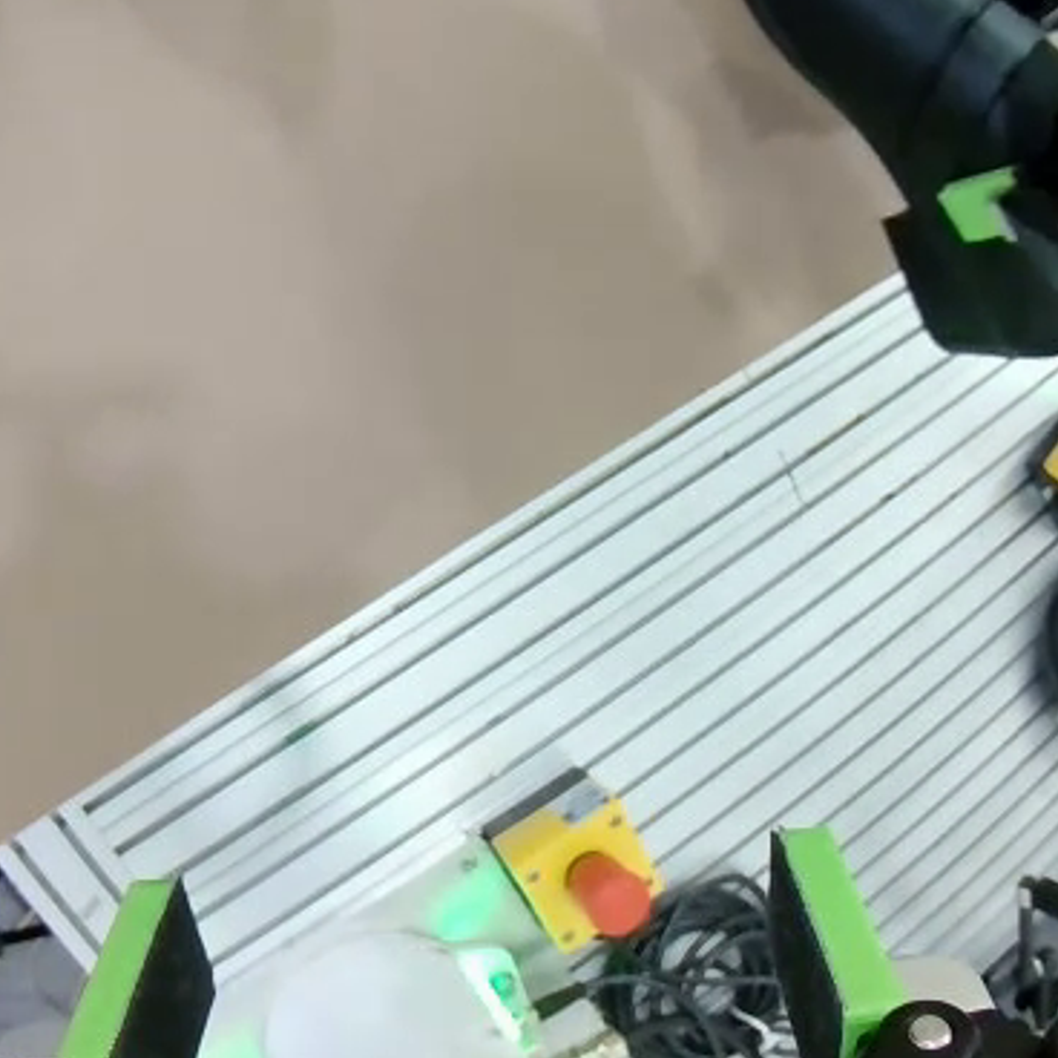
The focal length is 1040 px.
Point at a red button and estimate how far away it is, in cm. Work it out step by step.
Pixel: (616, 898)
Opposite edges: (585, 854), (638, 929)
Size in the image = √((638 − 585)² + (929 − 854)²) = 92 px
Real size ≈ 5.2 cm
Depth = focal length × real size ÷ size in the image = 1040 × 5.2 ÷ 92 = 58.8 cm
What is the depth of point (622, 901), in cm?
54.6
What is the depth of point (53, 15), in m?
0.348
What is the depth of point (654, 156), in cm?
43.9
